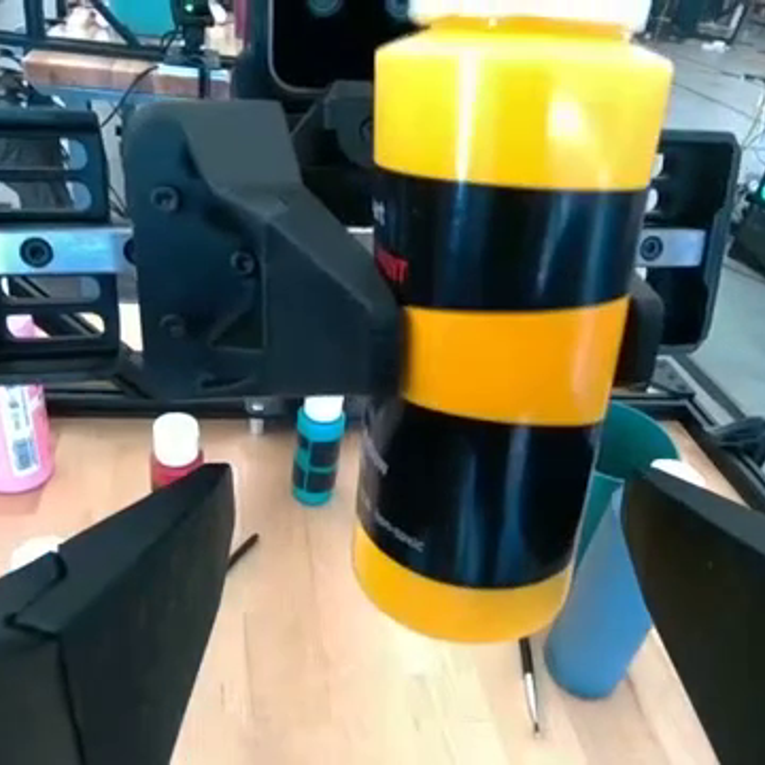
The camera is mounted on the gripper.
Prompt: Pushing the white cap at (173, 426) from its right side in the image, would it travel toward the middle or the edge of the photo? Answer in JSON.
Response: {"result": "the edge"}

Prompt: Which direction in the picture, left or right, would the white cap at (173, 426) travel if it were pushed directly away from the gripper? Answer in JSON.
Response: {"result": "left"}

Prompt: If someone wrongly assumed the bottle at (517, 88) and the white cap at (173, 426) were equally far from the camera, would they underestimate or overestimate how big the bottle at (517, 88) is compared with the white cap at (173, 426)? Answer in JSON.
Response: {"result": "overestimate"}

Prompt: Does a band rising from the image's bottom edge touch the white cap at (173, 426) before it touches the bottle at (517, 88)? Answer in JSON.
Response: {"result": "yes"}

